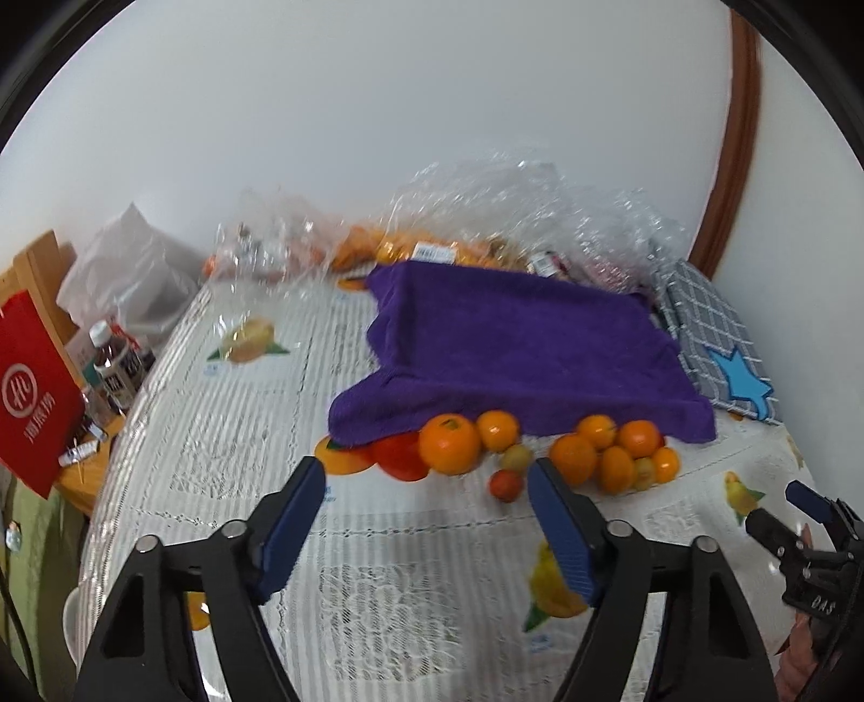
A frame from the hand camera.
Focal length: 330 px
Jaw opening for the large orange located at 448,444? Tell me briefly.
It measures about 1.7 in.
Between the purple towel and the large orange located at 448,444, which is nearer the lens? Tell me briefly.
The closer one is the large orange.
How far is it from the large orange located at 448,444 over to the purple towel located at 469,342? Tell me briefly.
roughly 5.7 in
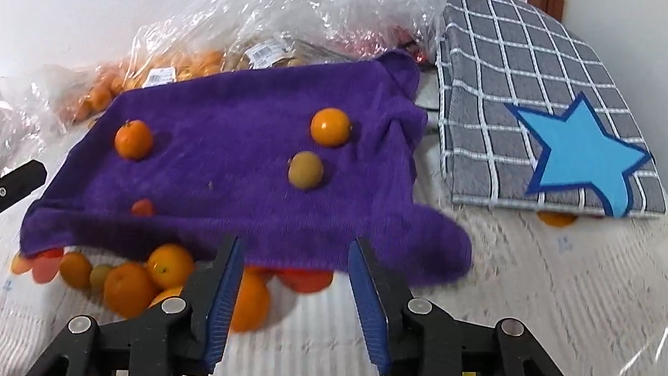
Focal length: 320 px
Jaw opening for the glossy orange fruit located at 330,123? Tell me briefly.
It measures about 1.4 in.
Between the purple towel and the glossy orange fruit located at 330,123, which is nearer the lens? Tell me briefly.
The closer one is the glossy orange fruit.
How far is it from the dull yellow-green fruit located at 304,167 over to the purple towel located at 229,132? Tell me briefly.
roughly 4.6 in
